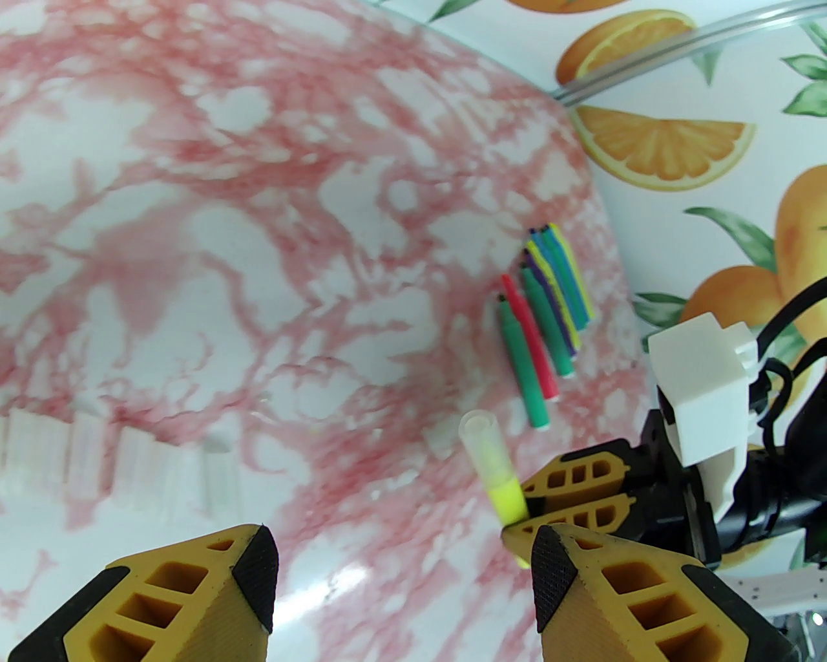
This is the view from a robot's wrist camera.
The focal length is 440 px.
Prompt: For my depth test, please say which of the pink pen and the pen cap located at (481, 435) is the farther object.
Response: pink pen

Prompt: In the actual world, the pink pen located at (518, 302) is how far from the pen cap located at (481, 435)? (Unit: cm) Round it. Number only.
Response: 22

